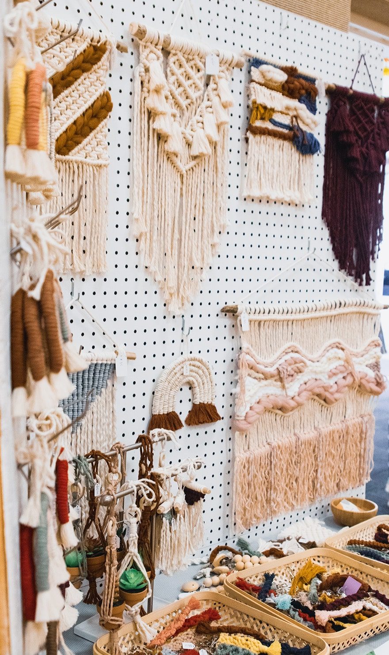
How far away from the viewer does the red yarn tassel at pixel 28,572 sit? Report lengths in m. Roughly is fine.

1.6 m

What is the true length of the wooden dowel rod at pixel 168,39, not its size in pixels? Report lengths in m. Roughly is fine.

0.3 m

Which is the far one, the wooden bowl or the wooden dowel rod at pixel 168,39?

the wooden bowl

